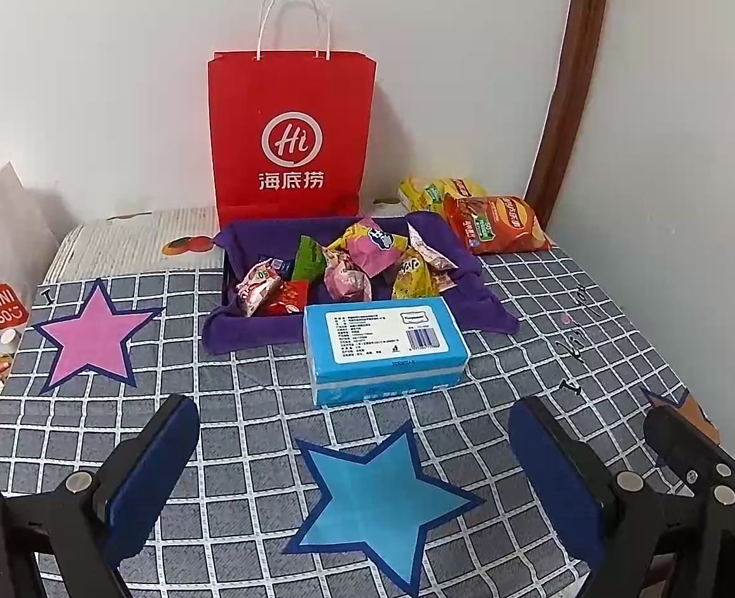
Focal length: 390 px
greater camera distance (the spot at (466, 63), the spot at (262, 123)): The spot at (466, 63)
greater camera distance (the spot at (588, 327), the spot at (514, 148)): The spot at (514, 148)
greater camera distance (the spot at (572, 20), the spot at (217, 450)): The spot at (572, 20)
estimated depth of the spot at (365, 432): 361 millimetres
